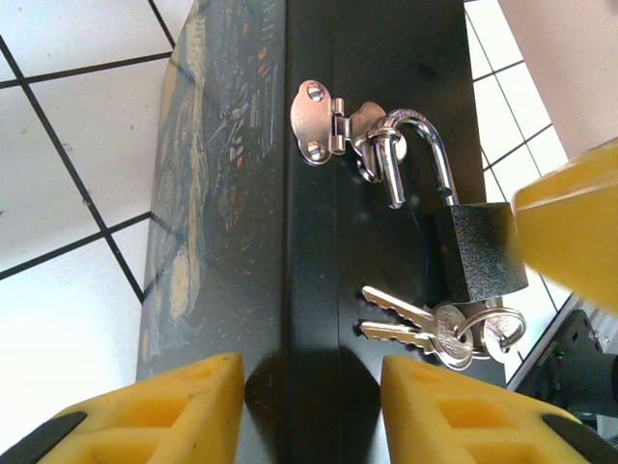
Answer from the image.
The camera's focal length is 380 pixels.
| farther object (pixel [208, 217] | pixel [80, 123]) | pixel [80, 123] |
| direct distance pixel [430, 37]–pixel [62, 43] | 227 millimetres |
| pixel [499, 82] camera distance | 499 millimetres |
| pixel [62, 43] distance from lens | 237 millimetres |
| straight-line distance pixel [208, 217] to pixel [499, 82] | 504 millimetres |
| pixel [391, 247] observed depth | 106 millimetres |
